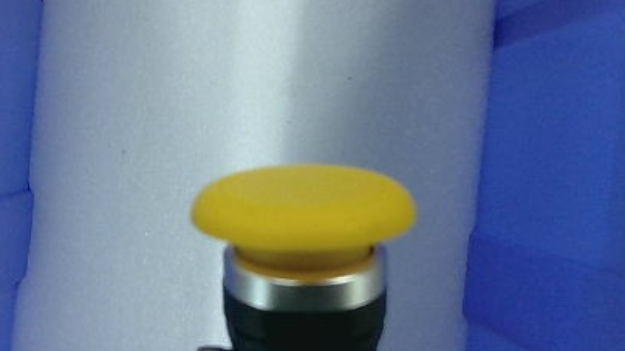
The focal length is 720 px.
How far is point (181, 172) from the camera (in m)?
0.283
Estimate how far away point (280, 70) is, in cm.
28.5
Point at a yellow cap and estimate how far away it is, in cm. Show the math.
Location: (297, 217)
Endpoints: (196, 223), (415, 210)
Size in the image = √((415 - 196)² + (223 - 210)²) = 219 px
Actual size ≈ 4.3 cm
Depth = focal length × actual size / size in the image = 720 × 4.3 / 219 = 14.1 cm
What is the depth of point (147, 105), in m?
0.281
